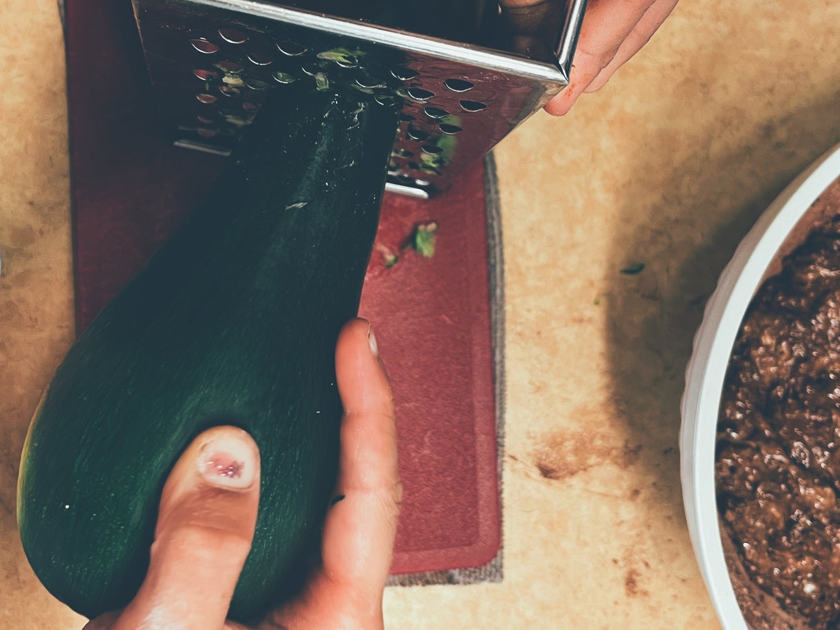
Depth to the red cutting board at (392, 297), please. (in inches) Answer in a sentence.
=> It's about 13.8 inches away.
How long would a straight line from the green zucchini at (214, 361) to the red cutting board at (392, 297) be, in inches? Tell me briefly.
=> Roughly 4.2 inches in a straight line.
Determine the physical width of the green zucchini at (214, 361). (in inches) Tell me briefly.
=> Around 2.7 inches, I'd say.
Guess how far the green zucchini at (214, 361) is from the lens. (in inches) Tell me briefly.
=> Depth: 9.9 inches.
